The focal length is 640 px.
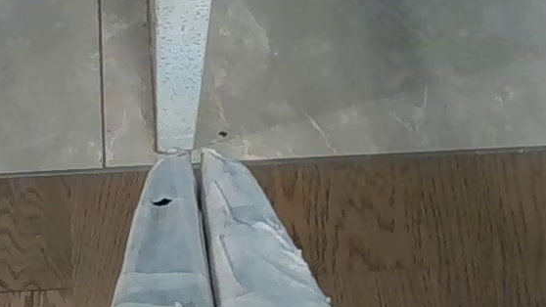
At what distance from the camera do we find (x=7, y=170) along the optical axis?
0.673 metres

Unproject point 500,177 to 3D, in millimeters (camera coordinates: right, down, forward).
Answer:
(245, 30, 775)

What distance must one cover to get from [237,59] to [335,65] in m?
0.116

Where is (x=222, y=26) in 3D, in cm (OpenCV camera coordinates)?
(-6.5, -15.3, 79.6)

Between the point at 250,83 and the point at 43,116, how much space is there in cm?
24.5

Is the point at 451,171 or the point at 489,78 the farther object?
the point at 489,78

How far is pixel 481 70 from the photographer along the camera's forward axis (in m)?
0.827

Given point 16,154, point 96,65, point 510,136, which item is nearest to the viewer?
point 16,154

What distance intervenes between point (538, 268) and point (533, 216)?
0.058m

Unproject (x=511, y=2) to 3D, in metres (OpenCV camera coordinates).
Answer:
(0.282, -0.181, 0.872)

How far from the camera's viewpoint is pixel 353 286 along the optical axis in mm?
696

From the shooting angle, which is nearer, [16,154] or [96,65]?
[16,154]

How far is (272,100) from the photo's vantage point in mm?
766

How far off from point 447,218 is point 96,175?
1.272ft

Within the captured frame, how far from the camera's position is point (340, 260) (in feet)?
2.310

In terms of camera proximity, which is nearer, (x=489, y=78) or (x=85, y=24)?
(x=85, y=24)

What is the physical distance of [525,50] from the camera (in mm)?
848

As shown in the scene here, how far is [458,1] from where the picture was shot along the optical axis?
0.862m

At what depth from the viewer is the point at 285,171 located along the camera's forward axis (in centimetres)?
73.4

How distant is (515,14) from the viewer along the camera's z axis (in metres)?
0.866

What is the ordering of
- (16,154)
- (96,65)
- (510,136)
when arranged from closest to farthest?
(16,154)
(96,65)
(510,136)

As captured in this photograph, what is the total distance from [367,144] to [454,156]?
0.319ft

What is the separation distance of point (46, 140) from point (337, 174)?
330 millimetres
